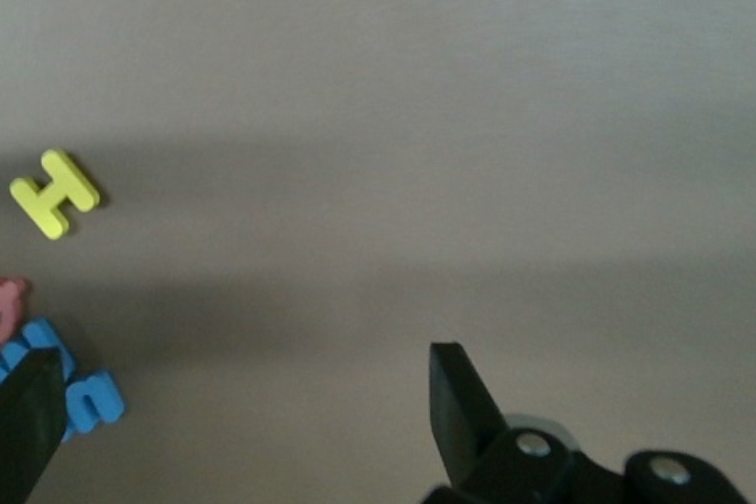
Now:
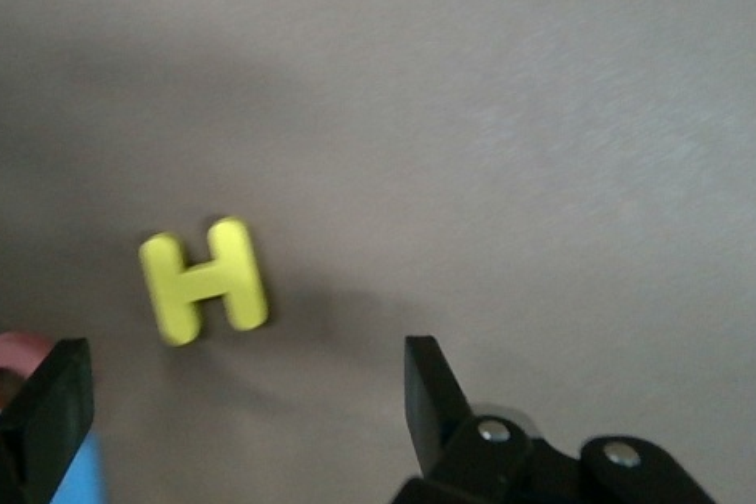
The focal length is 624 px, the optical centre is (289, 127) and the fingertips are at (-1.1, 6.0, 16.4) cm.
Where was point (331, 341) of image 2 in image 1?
[162, 199]
